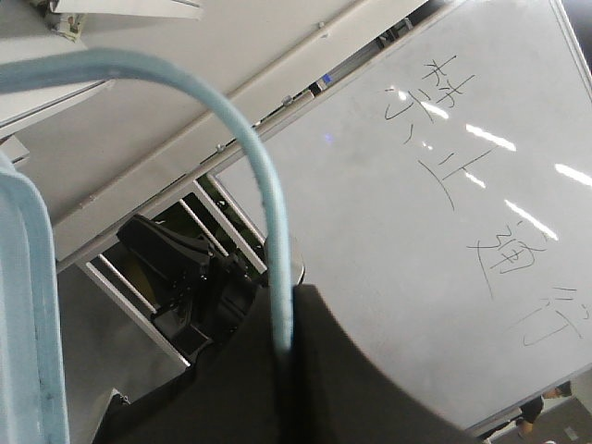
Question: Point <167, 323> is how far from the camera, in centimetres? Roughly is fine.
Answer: 37 cm

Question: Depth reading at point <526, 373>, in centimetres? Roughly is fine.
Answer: 130 cm

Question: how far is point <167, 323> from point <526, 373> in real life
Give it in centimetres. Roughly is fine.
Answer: 127 cm

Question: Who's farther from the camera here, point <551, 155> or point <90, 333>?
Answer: point <90, 333>

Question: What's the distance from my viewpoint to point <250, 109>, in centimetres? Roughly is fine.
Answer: 134 cm

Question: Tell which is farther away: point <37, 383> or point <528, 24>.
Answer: point <528, 24>

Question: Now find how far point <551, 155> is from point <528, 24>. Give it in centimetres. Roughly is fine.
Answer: 31 cm

